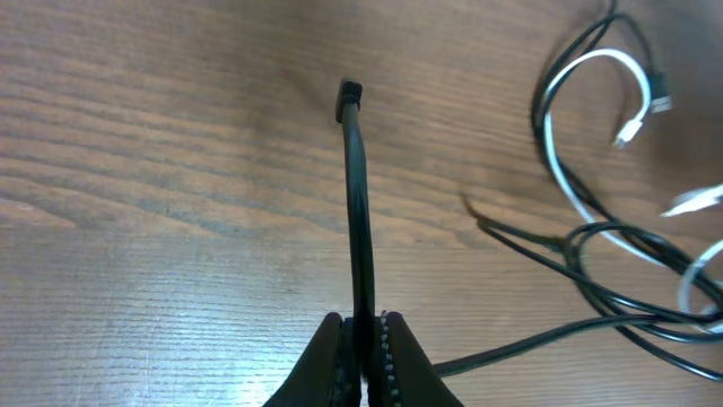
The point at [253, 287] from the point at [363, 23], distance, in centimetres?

19.5

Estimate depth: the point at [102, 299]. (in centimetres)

21.1

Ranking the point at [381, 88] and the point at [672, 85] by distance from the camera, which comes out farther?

point at [672, 85]

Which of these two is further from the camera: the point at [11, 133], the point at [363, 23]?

point at [363, 23]

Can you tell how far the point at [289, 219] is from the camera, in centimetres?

24.2

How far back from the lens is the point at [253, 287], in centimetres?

23.5

